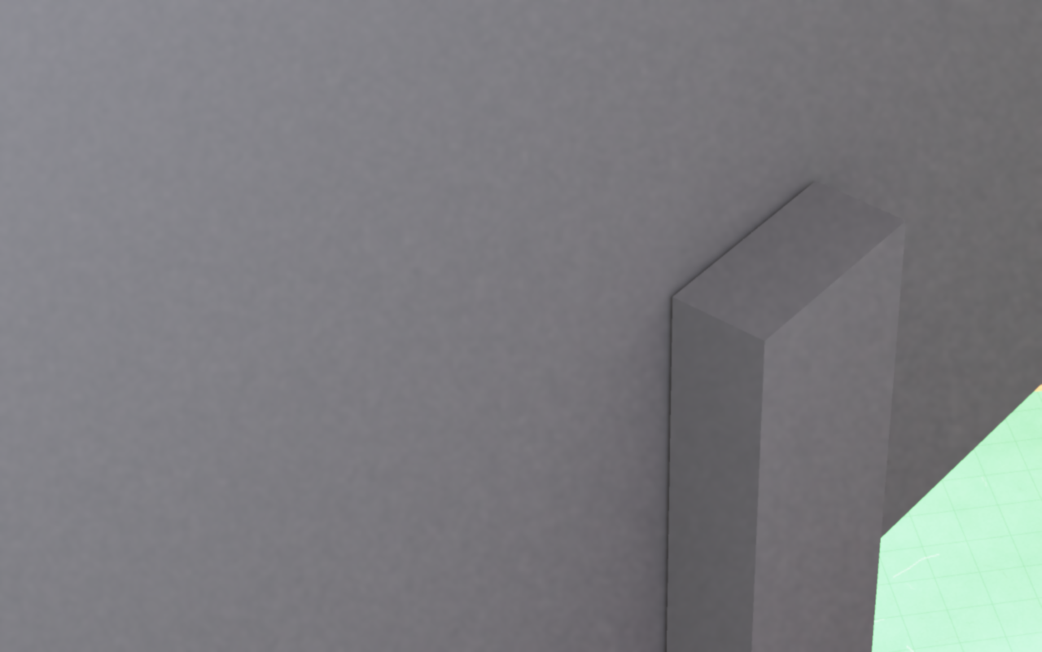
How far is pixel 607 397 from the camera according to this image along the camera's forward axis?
2.119ft

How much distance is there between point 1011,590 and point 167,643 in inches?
19.04

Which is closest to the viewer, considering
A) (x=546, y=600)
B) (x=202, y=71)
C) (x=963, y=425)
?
(x=202, y=71)

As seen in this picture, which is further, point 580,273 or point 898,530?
point 898,530

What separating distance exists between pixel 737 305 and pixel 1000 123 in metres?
0.141

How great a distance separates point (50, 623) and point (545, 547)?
160 mm

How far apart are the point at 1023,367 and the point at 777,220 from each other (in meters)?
0.188

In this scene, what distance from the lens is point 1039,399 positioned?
3.441 ft

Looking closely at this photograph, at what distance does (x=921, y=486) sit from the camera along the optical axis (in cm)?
80.7

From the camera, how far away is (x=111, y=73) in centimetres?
47.2

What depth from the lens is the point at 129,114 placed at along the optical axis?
1.573ft

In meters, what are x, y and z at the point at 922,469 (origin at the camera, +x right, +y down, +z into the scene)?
(0.110, 0.039, 0.804)

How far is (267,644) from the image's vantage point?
57.6cm

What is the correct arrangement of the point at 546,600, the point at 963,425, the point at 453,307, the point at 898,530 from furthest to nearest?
the point at 898,530 > the point at 963,425 > the point at 546,600 > the point at 453,307

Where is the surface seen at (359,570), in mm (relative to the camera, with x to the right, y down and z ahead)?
(-33, 49, 592)

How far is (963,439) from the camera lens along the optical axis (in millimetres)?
818

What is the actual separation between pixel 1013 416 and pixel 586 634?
0.395m

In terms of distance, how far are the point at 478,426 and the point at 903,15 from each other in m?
0.157

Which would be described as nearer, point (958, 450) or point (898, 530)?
point (958, 450)

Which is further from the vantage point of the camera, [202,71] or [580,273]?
[580,273]

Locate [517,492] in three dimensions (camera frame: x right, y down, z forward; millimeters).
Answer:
(-1, 36, 631)

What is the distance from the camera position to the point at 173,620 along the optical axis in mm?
547

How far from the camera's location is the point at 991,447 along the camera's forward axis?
1029 millimetres
